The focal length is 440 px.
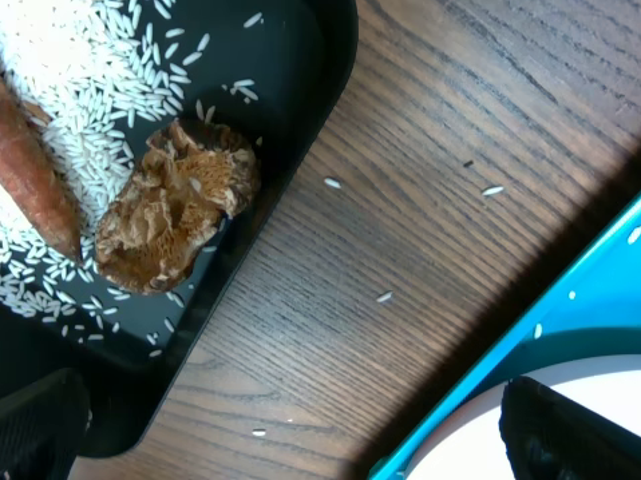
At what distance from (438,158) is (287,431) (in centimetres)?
14.1

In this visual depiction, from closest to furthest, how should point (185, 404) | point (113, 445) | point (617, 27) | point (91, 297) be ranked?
point (617, 27) < point (113, 445) < point (91, 297) < point (185, 404)

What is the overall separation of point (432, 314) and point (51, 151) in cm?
15.7

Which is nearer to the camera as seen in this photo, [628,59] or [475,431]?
[628,59]

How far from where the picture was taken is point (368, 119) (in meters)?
0.148

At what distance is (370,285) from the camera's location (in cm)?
17.2

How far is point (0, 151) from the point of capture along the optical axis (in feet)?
0.456

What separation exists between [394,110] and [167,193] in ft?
0.261

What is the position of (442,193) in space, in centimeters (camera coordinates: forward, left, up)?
(15.7, -4.3, 1.7)

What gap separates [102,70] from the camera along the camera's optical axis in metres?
0.142

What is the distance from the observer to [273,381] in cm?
19.3

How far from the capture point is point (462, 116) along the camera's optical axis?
0.481 feet

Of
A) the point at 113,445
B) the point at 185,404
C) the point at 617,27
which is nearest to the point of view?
the point at 617,27

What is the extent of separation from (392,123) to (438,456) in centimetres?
13.0

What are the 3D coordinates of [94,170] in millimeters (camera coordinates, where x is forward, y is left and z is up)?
(155, 83, 26)

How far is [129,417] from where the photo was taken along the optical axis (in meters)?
0.169

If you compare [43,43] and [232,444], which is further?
[232,444]

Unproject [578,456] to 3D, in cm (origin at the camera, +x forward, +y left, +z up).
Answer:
(7.4, -4.3, -3.6)

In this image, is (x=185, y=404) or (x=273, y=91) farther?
(x=185, y=404)

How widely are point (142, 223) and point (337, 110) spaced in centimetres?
7.5

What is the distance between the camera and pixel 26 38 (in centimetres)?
13.8

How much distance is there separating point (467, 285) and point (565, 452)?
3.76 inches

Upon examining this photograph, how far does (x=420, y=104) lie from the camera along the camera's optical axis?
146 millimetres
